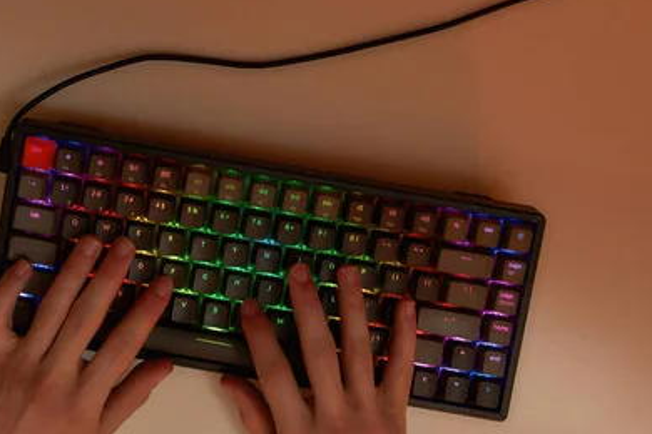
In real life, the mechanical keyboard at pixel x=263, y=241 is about 31.7 centimeters long.
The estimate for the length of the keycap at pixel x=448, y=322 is 3.7 centimeters.
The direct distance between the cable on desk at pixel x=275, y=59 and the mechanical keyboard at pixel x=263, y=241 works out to 11.6 centimeters.
